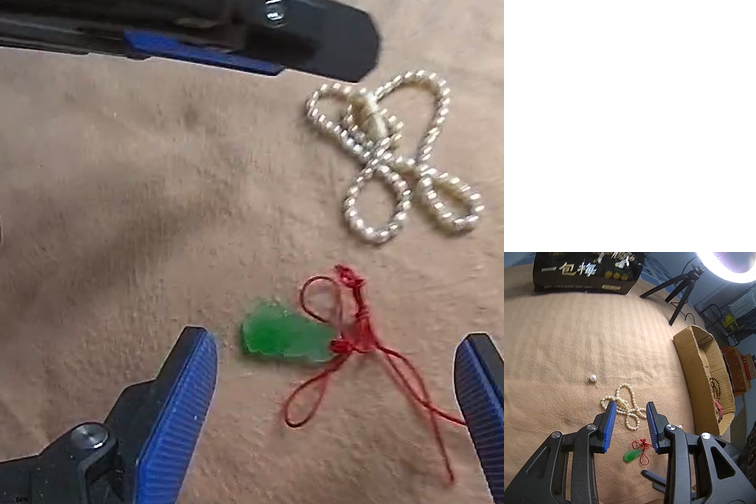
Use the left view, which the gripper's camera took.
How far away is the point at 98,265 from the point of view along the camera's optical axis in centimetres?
19.8

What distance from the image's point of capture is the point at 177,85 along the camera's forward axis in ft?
0.722

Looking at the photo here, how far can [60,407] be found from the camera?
18.1 centimetres

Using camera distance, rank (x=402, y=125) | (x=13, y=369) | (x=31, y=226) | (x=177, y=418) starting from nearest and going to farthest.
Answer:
(x=177, y=418)
(x=402, y=125)
(x=13, y=369)
(x=31, y=226)

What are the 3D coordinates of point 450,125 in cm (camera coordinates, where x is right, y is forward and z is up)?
(7.0, 16.9, 4.4)

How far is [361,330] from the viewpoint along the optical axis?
0.499 feet

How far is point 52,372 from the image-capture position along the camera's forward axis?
188mm

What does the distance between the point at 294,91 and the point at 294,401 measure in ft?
0.384

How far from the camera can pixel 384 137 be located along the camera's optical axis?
0.568 ft

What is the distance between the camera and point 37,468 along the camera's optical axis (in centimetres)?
7.6

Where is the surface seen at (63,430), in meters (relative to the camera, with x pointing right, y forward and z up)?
(-0.072, 0.177, -0.067)

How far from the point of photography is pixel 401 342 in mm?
149

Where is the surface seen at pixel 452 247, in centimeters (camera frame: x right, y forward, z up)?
(6.2, 15.3, 0.1)

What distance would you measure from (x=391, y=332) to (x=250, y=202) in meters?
0.068

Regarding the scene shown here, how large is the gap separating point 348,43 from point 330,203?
0.226 feet

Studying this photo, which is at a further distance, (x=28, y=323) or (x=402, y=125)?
(x=28, y=323)

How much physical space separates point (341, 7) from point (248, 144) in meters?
0.088

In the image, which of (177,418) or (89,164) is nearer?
(177,418)

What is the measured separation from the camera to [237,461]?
15.3cm

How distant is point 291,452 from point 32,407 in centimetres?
10.6

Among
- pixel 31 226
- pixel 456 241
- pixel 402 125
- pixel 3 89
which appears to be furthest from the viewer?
pixel 3 89

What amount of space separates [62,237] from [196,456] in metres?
0.107

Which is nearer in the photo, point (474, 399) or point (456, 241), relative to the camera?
point (474, 399)
